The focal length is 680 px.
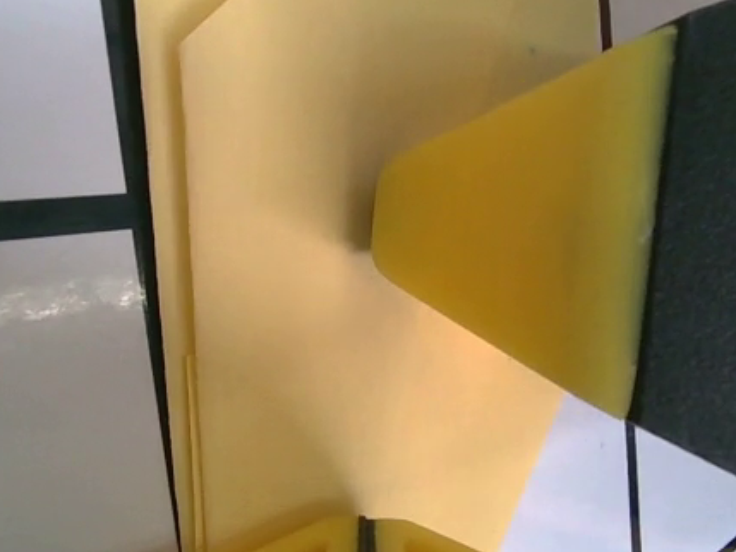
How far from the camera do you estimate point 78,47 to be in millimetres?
73

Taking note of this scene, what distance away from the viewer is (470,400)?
0.113 m

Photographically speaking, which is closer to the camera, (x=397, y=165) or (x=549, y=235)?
(x=549, y=235)

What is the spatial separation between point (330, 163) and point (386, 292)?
21 millimetres

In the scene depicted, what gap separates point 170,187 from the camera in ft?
0.262

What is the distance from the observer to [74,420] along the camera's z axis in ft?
0.238

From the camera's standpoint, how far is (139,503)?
77 millimetres

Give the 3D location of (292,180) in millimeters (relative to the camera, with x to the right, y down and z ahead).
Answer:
(-10, -13, 91)

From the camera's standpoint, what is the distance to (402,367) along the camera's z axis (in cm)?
10.3

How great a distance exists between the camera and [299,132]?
0.301 feet

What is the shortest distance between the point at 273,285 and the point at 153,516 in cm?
3.2

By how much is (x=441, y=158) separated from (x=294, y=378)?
3.5cm

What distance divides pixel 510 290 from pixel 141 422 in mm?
44

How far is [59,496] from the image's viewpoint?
7.1cm

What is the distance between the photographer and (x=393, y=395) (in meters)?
0.102

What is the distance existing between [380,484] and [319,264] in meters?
0.034

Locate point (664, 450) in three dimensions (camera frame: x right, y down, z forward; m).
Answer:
(0.068, 0.040, 0.155)

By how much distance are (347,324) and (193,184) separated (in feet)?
0.097

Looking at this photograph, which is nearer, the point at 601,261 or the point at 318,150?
the point at 601,261

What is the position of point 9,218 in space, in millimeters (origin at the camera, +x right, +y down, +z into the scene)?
(-37, -6, 69)

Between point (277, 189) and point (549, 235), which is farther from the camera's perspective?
point (277, 189)
